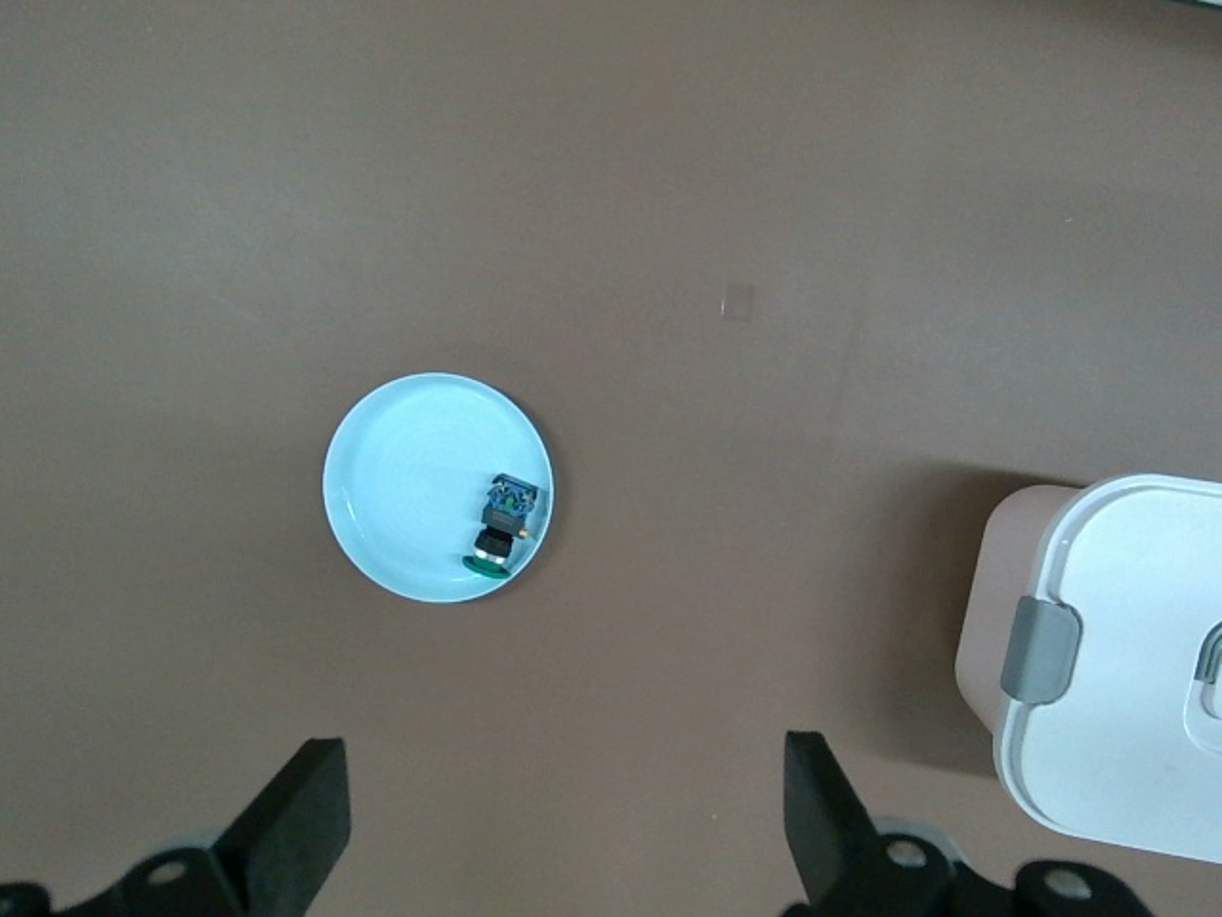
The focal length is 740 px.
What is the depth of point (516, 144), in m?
0.572
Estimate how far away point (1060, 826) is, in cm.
47.3
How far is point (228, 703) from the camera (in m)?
0.633
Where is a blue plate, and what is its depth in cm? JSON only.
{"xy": [417, 453], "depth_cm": 60.0}
